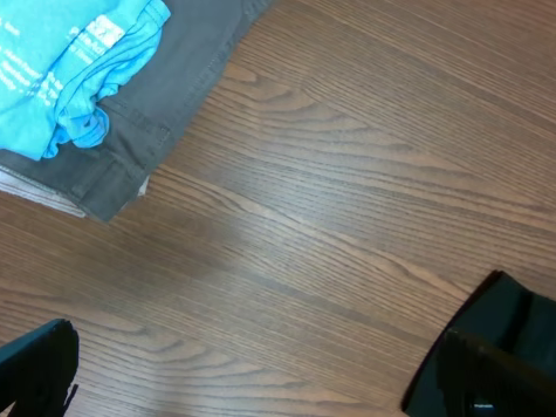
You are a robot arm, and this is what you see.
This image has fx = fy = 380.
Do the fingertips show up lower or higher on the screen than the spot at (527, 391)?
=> higher
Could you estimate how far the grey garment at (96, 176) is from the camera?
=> ~30.2 cm
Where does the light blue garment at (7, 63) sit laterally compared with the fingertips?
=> left by 18.6 cm
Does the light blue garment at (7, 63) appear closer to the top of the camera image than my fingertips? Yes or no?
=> yes
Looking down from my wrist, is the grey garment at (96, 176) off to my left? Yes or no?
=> yes
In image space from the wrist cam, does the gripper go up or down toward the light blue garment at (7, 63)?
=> up
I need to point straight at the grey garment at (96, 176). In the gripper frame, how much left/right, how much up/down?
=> left by 13.0 cm, down by 3.9 cm
